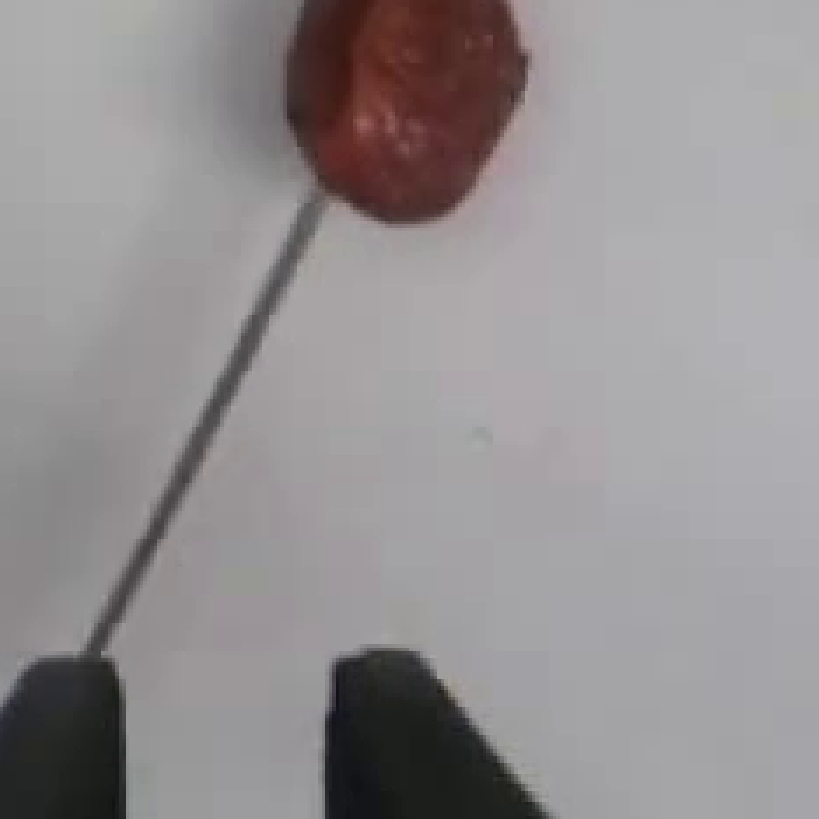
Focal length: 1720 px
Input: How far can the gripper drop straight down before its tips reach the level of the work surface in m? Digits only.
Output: 0.061
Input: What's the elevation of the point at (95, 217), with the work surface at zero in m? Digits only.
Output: 0.000
